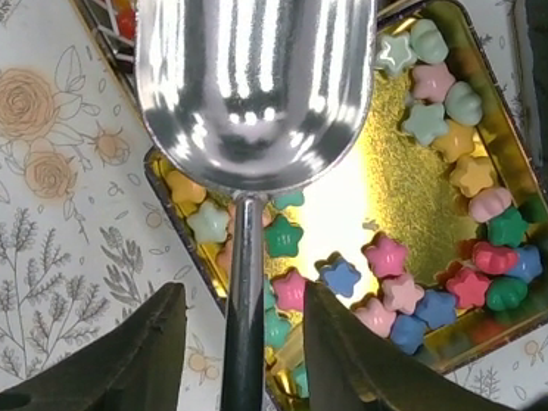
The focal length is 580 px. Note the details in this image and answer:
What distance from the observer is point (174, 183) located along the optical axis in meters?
0.312

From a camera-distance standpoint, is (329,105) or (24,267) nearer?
(329,105)

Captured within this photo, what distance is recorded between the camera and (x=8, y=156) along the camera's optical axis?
0.320 m

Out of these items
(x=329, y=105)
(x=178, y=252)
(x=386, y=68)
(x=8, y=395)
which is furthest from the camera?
(x=178, y=252)

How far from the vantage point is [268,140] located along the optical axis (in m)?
0.146

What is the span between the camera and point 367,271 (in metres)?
0.336

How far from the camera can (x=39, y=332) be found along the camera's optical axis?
33.3 cm

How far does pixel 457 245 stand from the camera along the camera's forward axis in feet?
1.105

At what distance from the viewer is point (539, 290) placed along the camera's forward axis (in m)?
0.322

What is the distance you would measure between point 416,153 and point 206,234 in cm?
12.5

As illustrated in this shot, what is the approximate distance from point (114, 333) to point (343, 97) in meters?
0.081

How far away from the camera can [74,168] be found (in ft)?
1.061

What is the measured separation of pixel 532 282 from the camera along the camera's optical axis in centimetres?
33.0

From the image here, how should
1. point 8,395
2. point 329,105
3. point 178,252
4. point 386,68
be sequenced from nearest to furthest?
point 8,395 < point 329,105 < point 386,68 < point 178,252

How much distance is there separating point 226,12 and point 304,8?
0.019 m

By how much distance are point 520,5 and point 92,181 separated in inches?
10.04

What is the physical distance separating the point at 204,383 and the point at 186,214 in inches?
4.16

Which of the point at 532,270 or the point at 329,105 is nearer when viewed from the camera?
the point at 329,105

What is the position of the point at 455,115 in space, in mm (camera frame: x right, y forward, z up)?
(96, 312, 47)

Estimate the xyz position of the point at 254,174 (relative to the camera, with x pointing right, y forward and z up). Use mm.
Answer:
(-5, 145, 8)

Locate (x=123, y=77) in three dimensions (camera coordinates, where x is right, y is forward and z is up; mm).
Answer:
(-77, 294, 65)

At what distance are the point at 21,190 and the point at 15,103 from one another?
0.049 metres

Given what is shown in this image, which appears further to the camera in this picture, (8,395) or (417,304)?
(417,304)
